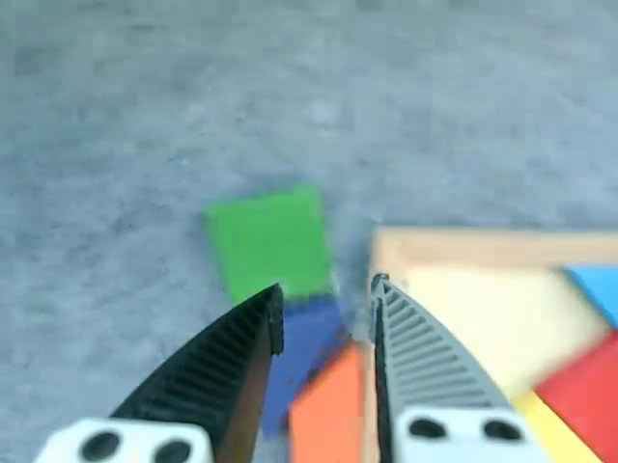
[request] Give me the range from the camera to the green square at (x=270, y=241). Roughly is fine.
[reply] 14 cm.
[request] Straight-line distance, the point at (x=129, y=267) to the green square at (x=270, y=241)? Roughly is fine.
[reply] 5 cm
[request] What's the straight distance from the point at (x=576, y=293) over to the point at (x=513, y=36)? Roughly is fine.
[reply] Around 9 cm, point to point.
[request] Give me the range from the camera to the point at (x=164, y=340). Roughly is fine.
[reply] Depth: 16 cm.
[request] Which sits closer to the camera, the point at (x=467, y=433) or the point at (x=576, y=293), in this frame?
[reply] The closer one is the point at (x=467, y=433).
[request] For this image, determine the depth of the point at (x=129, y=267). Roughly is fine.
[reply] Maybe 15 cm.
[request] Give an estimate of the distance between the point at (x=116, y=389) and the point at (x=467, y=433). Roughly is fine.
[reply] The distance is about 14 cm.
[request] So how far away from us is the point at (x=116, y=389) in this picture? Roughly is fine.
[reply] Depth: 17 cm.
